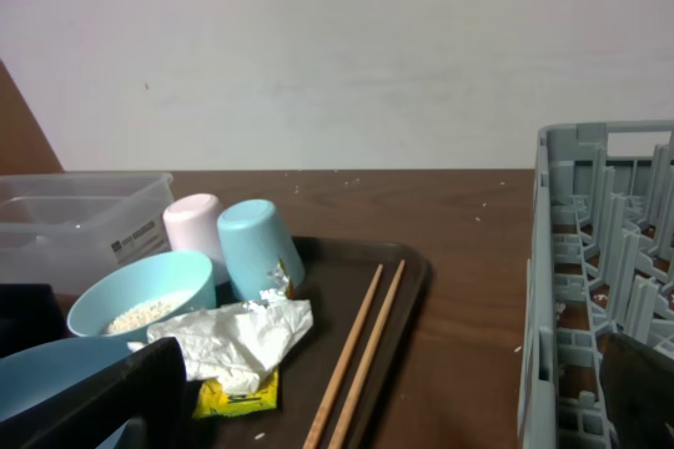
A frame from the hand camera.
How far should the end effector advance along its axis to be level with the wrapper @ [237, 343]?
about 6.5 in
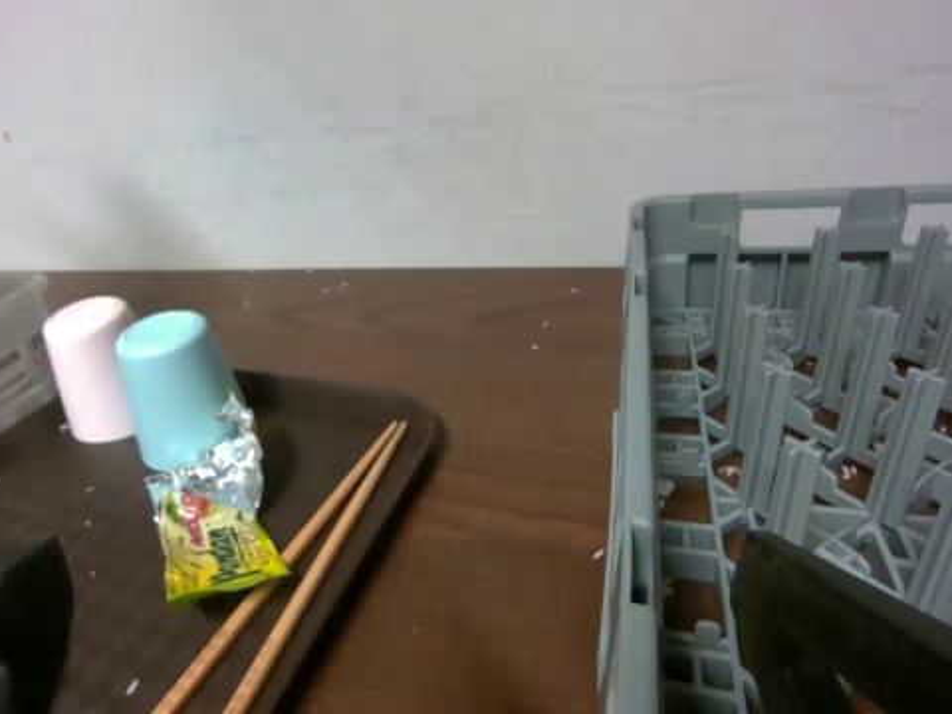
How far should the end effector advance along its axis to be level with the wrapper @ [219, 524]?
about 7.1 in
